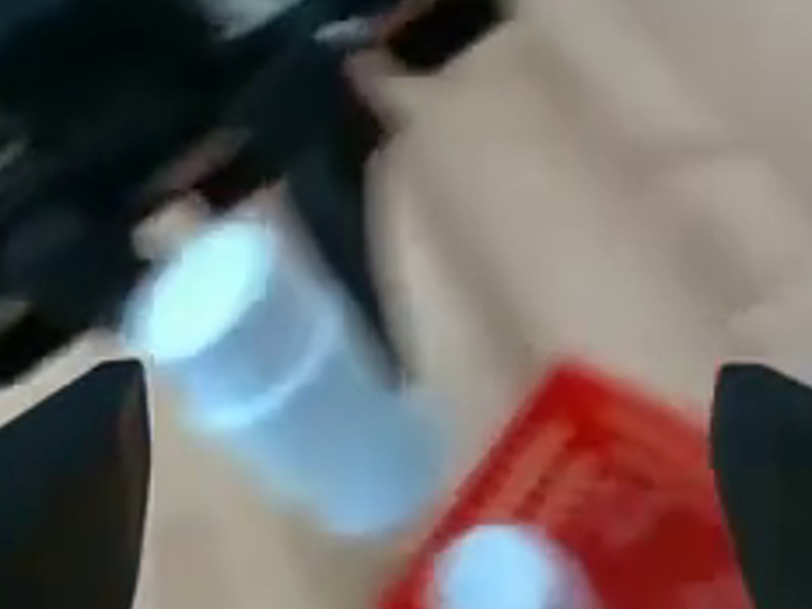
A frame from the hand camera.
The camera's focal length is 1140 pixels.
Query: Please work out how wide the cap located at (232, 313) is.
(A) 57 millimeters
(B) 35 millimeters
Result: (B)
